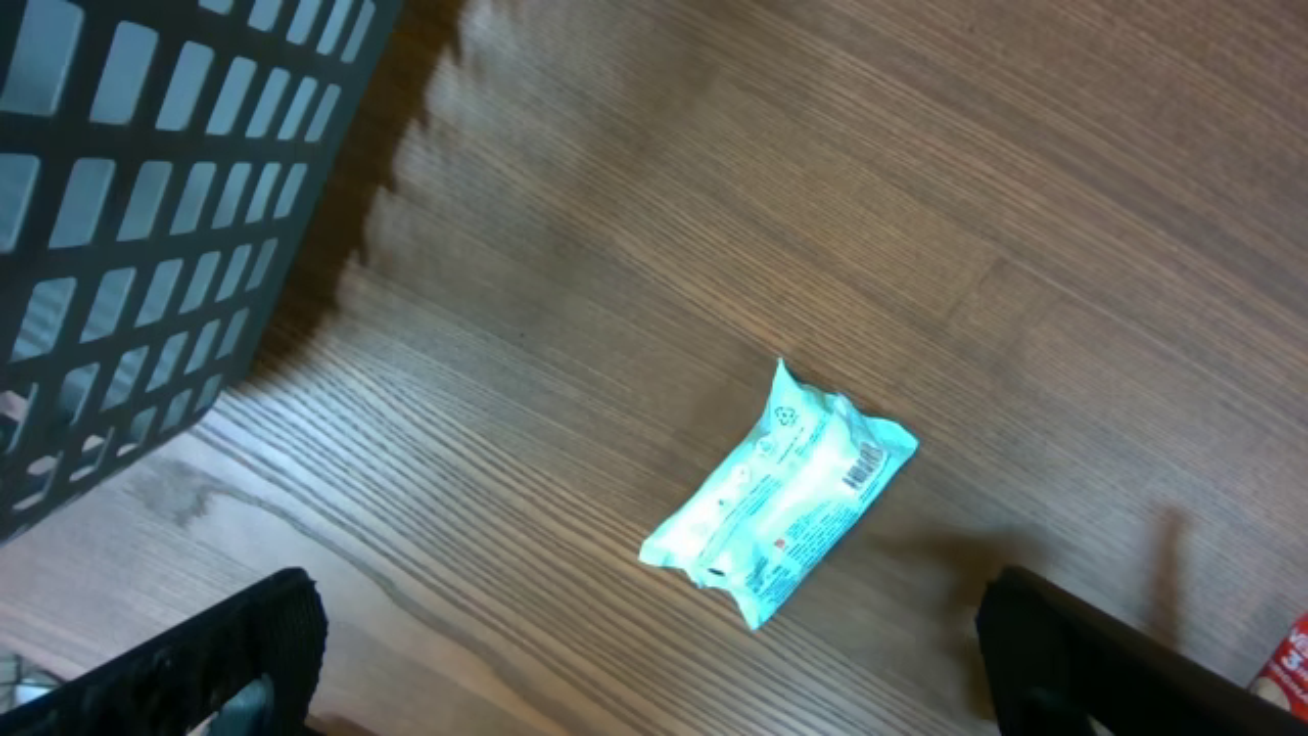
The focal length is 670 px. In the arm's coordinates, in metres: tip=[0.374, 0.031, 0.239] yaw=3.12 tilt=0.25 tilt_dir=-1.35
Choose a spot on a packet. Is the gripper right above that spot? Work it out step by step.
Packet: at (806, 473)
Where the gripper would land: (684, 334)
Gap right in the picture ≈ 0.060 m
Gap up in the picture ≈ -0.063 m
Picture right, in the arm's axes = (cos(yaw), sin(yaw)) = (cos(3.12), sin(3.12)) = (-1.000, 0.022)
Picture up, in the arm's axes = (-sin(yaw), cos(yaw)) = (-0.022, -1.000)
Move = gap right * picture right + gap up * picture up = 0.060 * (-1.000, 0.022) + (-0.063) * (-0.022, -1.000) = (-0.059, 0.064) m
Target = tip + move = (0.374, 0.031) + (-0.059, 0.064) = (0.315, 0.095) m
Length of the move = sqrt((-0.059)^2 + 0.064^2) = 0.087 m
Lined up (within 0.02 m)? 0.087 >= 0.02, so no
